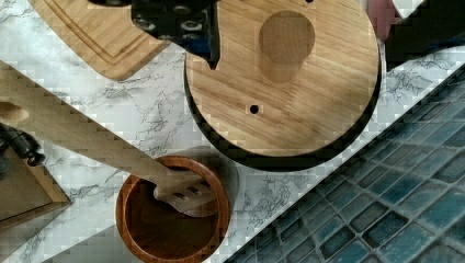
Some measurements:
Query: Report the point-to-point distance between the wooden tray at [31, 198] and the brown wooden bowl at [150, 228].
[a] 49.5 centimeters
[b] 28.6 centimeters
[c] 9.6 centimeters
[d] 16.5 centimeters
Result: [d] 16.5 centimeters
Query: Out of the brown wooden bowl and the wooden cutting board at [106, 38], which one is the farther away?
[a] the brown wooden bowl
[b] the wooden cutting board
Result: [b] the wooden cutting board
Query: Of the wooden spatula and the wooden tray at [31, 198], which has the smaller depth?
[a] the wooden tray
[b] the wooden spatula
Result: [b] the wooden spatula
